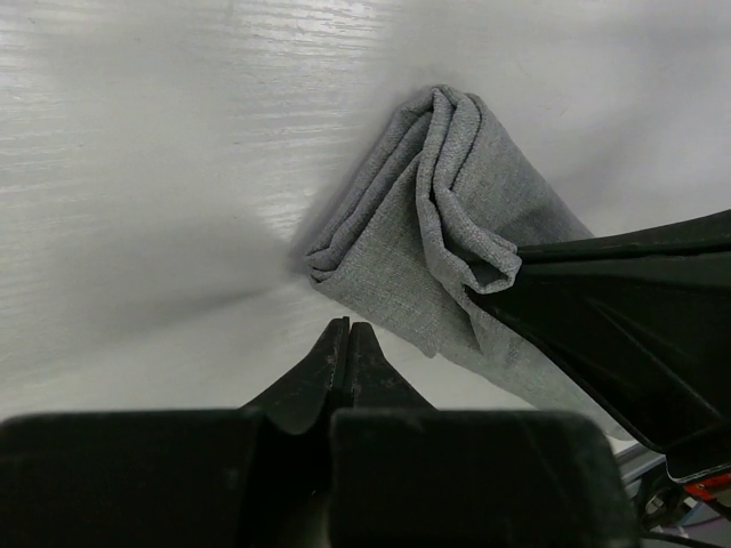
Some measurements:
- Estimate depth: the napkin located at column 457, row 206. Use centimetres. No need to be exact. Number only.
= 15
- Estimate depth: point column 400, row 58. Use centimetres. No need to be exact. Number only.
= 15
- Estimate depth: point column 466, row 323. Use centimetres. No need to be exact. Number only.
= 20
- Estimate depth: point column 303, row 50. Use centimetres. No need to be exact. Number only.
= 14
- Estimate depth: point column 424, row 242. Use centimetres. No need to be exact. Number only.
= 16
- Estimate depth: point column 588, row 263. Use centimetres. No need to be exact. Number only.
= 13
